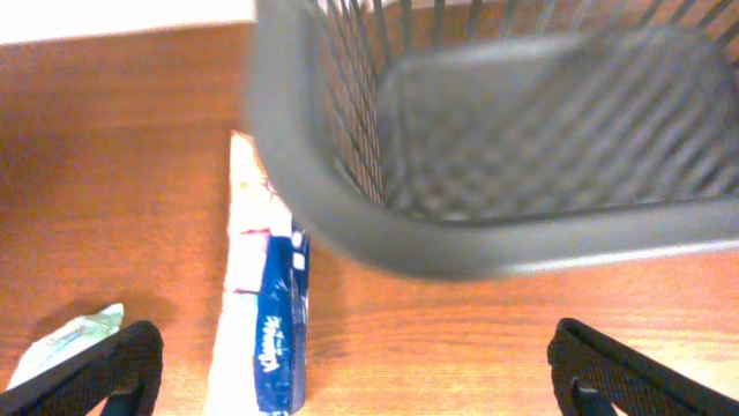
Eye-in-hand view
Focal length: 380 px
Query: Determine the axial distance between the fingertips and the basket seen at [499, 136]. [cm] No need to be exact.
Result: ~31 cm.
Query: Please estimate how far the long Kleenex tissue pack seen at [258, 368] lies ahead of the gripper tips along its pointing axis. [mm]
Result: ~154 mm.
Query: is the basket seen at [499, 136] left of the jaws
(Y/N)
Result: N.
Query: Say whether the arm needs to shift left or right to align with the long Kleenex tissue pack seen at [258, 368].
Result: Left.
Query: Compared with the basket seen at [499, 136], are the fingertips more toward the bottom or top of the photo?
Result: Bottom.
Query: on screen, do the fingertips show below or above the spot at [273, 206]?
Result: Below.
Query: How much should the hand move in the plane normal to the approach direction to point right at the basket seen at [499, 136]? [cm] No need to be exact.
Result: 13 cm to the right / 3 cm down.
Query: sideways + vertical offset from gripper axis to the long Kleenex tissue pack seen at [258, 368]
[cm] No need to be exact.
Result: 9 cm to the left / 19 cm down.
